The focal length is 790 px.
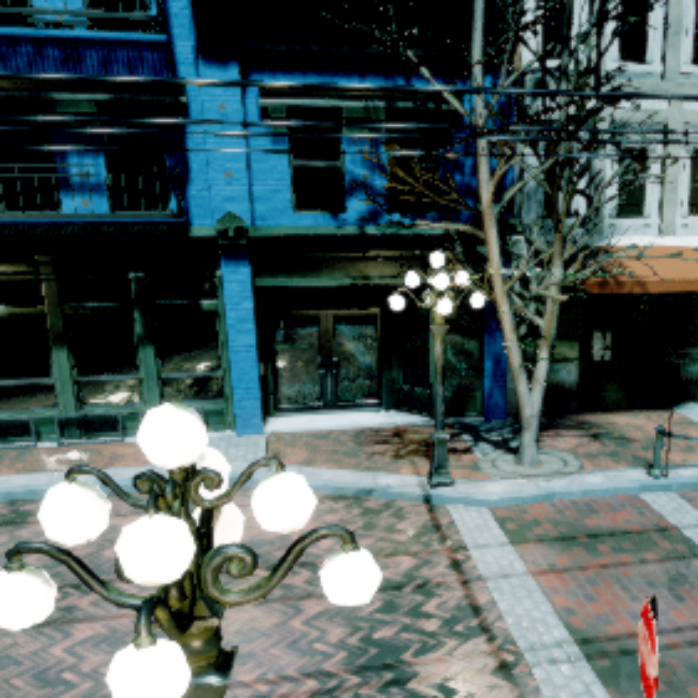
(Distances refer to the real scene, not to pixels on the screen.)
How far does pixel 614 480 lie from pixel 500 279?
149 inches

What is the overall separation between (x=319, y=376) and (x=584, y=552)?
8.30 meters

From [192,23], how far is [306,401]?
286 inches

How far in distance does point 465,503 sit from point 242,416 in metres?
5.59

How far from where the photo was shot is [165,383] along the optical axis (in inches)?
639

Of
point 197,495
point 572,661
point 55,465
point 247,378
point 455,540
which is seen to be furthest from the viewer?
point 247,378

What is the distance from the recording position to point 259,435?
16067 millimetres

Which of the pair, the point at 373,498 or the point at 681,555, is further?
the point at 373,498

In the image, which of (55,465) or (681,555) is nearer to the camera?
(681,555)

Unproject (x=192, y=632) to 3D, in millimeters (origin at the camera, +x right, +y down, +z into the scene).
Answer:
(-598, 1127, 3160)

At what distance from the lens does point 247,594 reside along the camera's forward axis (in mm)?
3186

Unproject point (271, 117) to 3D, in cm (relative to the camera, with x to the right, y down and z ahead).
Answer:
(-125, -408, 1543)

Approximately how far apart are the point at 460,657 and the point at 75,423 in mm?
10359

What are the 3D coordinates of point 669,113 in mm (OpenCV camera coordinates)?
(6541, -4726, 15867)

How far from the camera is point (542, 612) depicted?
868 centimetres

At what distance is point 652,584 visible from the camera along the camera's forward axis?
9105mm

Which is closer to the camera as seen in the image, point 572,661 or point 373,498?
point 572,661

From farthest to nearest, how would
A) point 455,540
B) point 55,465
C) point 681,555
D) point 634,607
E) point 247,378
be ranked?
point 247,378 → point 55,465 → point 455,540 → point 681,555 → point 634,607

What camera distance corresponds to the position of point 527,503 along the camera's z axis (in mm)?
12020

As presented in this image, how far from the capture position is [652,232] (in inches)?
647

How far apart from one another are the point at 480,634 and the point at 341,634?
1533 mm

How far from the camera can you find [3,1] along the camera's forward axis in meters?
15.1

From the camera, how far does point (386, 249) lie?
15.7 m
